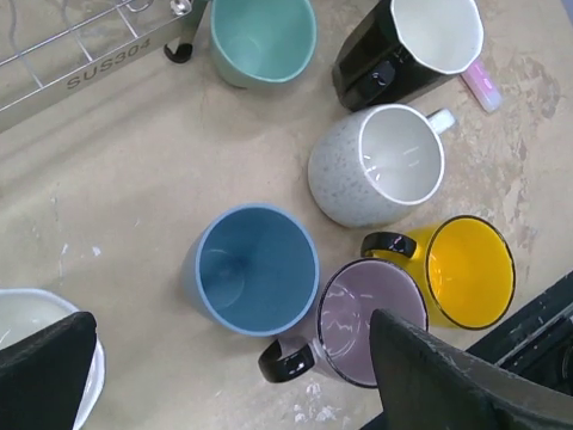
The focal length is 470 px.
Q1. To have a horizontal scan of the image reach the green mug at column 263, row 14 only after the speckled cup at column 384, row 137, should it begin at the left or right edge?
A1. Right.

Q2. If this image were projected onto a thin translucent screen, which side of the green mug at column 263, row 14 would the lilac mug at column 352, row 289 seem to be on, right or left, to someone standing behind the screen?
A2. Left.

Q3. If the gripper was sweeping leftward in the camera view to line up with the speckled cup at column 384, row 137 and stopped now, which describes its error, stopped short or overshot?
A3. Overshot.

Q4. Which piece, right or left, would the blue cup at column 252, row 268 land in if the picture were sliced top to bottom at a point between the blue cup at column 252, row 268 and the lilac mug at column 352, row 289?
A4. Left.

